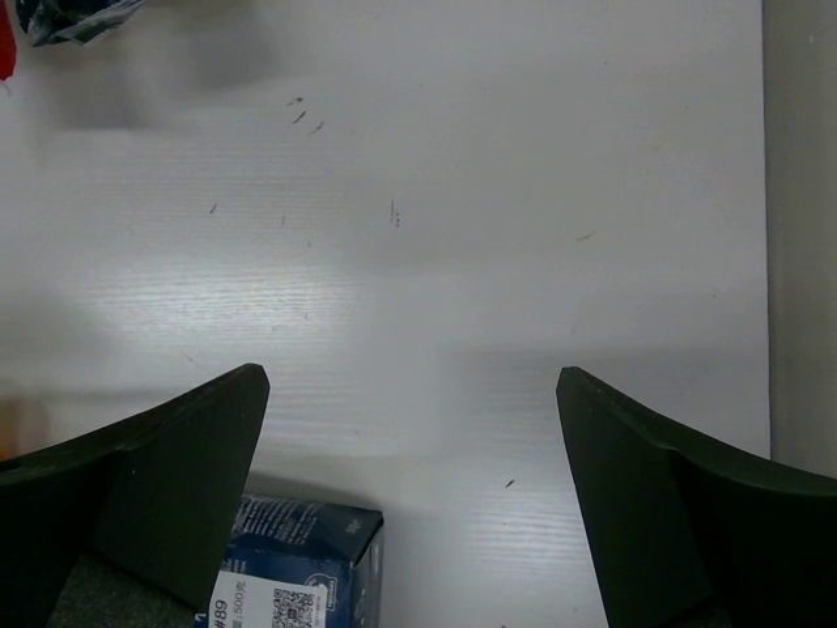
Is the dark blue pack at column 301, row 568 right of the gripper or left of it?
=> left
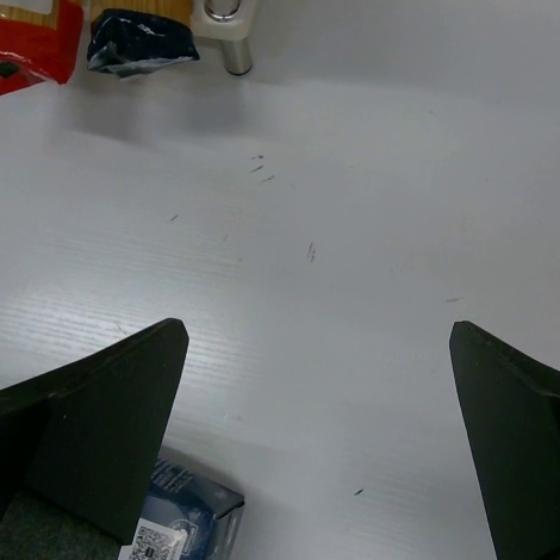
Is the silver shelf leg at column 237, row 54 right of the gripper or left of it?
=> left
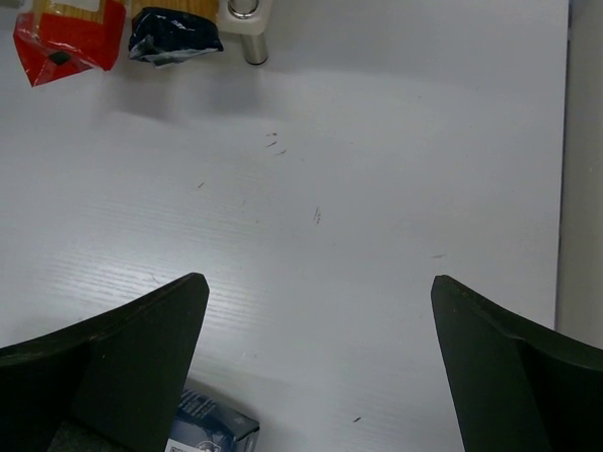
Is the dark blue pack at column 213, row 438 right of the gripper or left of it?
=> left
